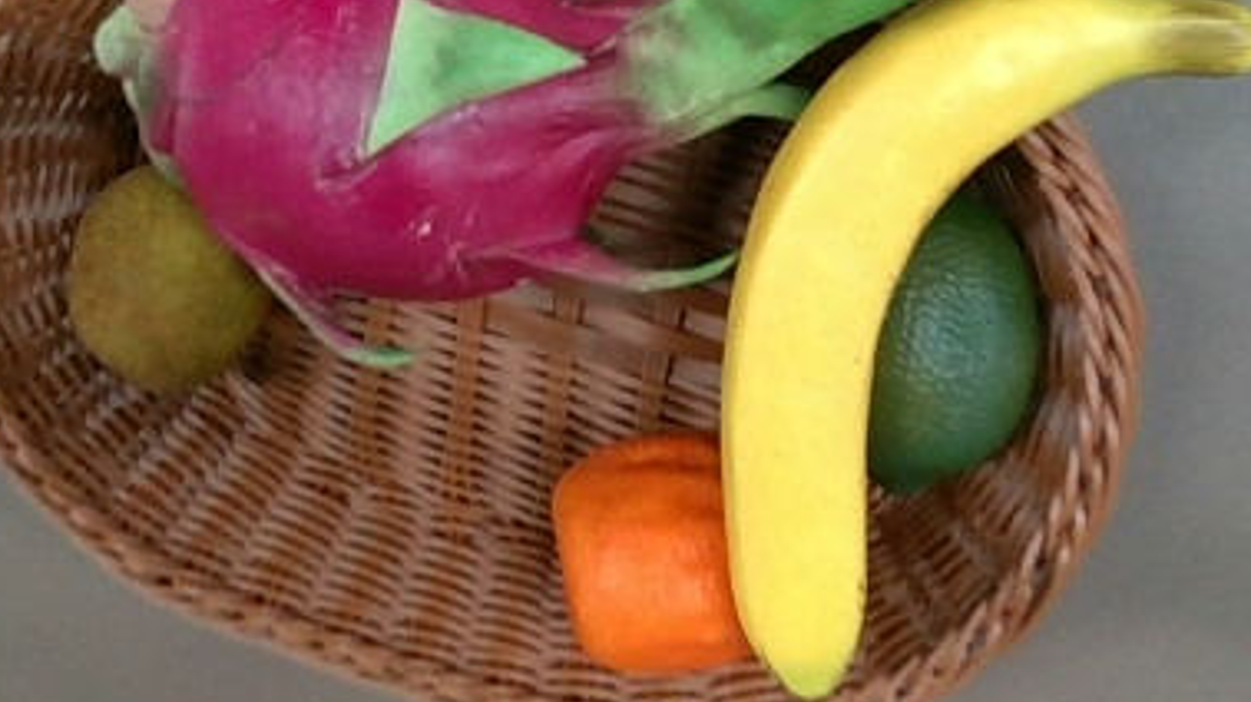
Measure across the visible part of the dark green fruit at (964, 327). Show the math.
True size ≈ 7.4 cm
Edge pixels: (939, 480), (985, 202)
Size in the image = √((985 − 939)² + (480 − 202)²) = 282 px
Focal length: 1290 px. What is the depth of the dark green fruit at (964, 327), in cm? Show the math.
Depth = focal length × true size ÷ size in the image = 1290 × 7.4 ÷ 282 = 33.9 cm
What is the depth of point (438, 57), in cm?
27.1
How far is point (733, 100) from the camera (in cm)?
30.8
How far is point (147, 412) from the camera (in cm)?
41.0
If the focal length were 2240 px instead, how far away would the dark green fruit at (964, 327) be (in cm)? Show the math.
Depth = focal length × true size ÷ size in the image = 2240 × 7.4 ÷ 282 = 58.8 cm
